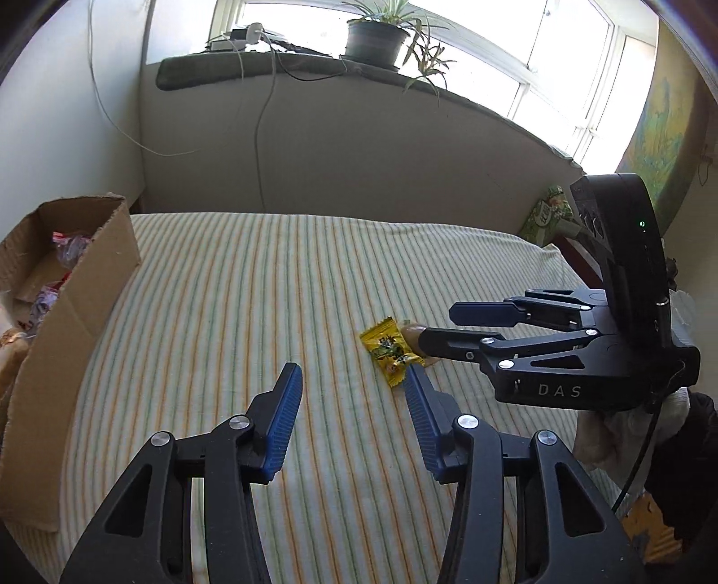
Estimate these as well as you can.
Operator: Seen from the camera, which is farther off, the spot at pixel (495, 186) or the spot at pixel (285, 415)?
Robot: The spot at pixel (495, 186).
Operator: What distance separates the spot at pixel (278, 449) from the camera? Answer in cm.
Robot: 7.5 cm.
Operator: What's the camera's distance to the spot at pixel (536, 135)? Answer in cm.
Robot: 58.3 cm.
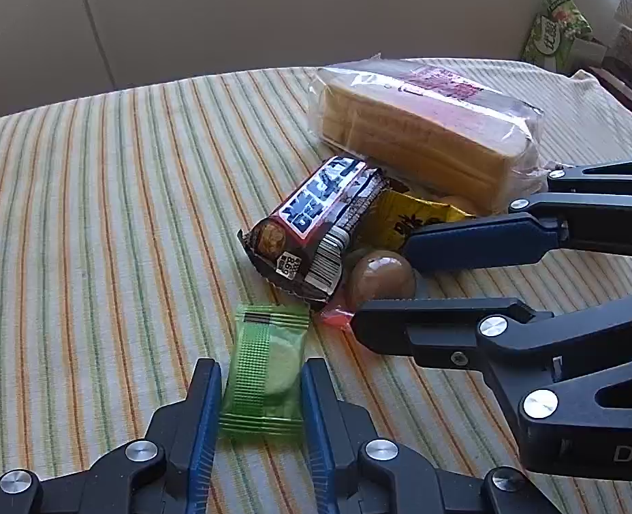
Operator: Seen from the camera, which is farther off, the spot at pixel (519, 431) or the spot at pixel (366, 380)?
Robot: The spot at pixel (366, 380).
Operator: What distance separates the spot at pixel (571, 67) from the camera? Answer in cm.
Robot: 74.5 cm.
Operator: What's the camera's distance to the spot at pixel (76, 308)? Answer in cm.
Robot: 13.1 cm.
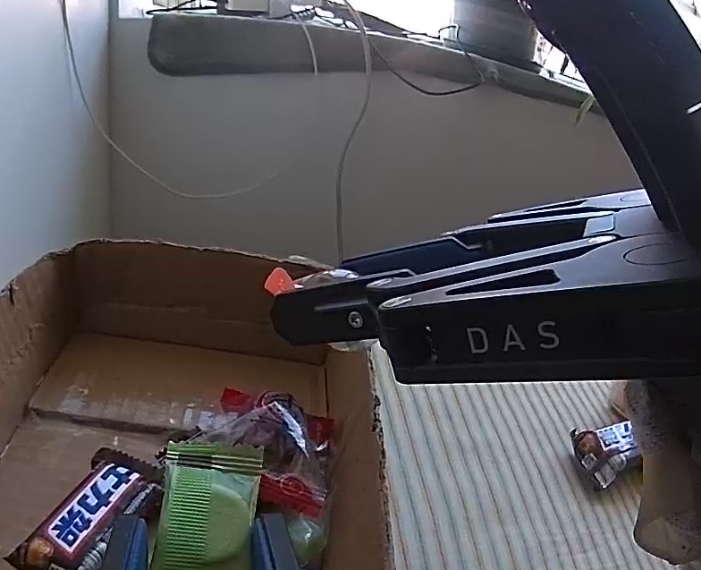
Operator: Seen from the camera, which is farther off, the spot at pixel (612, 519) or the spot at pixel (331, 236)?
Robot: The spot at pixel (331, 236).
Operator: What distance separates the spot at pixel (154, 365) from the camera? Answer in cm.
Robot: 28.9 cm.
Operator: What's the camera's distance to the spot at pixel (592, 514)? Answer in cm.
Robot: 26.6 cm.
